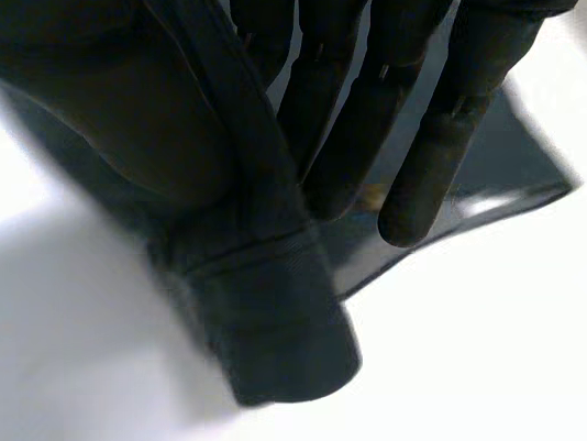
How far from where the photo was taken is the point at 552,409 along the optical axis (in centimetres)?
27.3

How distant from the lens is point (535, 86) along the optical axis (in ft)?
1.50

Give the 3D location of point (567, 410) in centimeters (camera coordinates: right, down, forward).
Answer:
(17.4, 12.1, 27.8)

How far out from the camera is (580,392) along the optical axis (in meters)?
0.29

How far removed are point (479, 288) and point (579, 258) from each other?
0.14 metres

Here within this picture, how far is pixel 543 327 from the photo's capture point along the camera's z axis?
29.6 cm

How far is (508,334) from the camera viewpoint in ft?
0.90

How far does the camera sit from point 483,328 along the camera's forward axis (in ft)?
0.88

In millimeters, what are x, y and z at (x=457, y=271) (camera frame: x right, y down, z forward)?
(101, 31, 272)

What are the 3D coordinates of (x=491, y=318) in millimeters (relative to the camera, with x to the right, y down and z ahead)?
(123, 61, 273)

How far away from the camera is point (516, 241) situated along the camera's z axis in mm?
313

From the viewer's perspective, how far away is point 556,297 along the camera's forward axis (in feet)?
1.05

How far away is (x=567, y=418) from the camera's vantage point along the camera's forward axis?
27.6 centimetres

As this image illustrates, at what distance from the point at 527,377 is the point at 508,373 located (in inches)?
0.62

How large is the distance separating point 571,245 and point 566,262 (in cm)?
2.2
